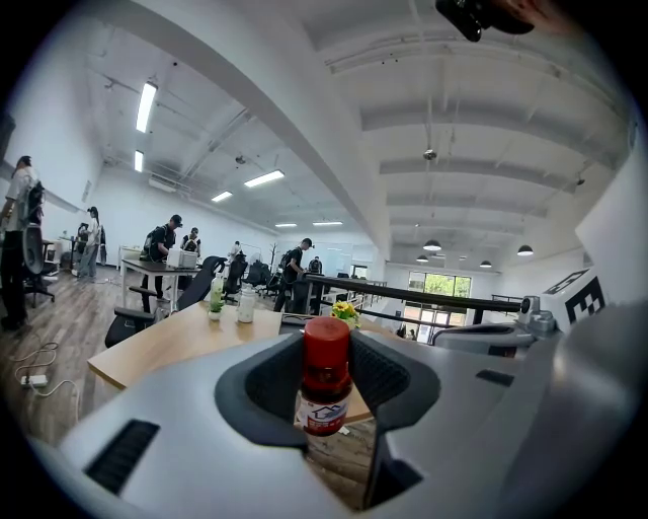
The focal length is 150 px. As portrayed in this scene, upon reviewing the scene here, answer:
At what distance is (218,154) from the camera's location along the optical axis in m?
3.034

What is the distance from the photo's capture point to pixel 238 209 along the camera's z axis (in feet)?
17.530

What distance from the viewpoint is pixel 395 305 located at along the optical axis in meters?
7.466

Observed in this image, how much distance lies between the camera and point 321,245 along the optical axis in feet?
19.246

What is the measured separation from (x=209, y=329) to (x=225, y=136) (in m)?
3.701

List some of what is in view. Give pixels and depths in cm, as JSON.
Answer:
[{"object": "bottle", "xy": [326, 377], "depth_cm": 8.4}]

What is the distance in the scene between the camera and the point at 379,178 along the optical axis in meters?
3.559

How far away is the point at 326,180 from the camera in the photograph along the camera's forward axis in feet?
5.765

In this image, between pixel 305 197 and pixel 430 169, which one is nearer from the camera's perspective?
pixel 430 169

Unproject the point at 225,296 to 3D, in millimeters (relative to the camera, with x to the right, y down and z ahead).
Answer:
(-2135, 800, 2881)

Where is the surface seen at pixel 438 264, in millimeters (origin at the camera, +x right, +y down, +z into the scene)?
(4613, 203, 5383)

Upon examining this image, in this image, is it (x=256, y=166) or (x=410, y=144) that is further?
(x=256, y=166)

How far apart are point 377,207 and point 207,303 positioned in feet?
12.550

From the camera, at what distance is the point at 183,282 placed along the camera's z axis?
2.894 meters

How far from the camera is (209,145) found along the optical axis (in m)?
2.499

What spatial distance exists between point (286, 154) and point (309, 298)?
3.396 metres

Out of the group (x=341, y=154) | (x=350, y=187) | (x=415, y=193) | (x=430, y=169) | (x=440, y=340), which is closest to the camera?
(x=440, y=340)

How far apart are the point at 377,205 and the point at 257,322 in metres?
3.714
